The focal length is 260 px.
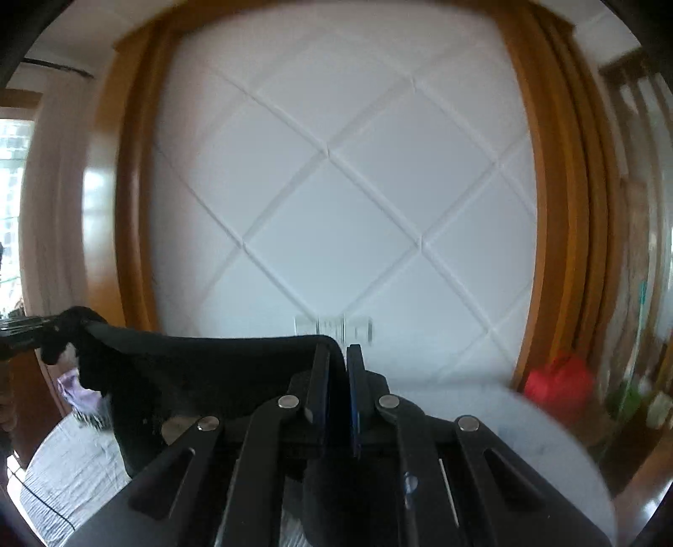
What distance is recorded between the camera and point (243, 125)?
0.749 meters

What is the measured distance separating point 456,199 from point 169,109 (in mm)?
1185

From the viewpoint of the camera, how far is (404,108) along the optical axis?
2.265 ft

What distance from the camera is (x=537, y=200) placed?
2.291 feet

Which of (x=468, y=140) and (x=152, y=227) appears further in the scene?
(x=152, y=227)

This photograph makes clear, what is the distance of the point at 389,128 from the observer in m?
0.714

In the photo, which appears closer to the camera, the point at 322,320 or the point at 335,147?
the point at 335,147

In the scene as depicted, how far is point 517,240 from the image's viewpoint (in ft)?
2.473

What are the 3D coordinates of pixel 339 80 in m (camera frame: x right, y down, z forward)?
(0.014, -0.693, 0.688)

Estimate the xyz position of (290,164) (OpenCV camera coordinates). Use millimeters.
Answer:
(-142, -385, 767)

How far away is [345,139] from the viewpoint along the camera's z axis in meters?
0.735

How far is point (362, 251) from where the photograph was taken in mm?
807

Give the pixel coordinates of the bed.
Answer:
(72,476)

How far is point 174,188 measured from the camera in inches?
31.87

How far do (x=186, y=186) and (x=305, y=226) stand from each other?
0.493 meters

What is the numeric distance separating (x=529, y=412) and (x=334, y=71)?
124.7 cm

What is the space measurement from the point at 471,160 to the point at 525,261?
0.413 meters
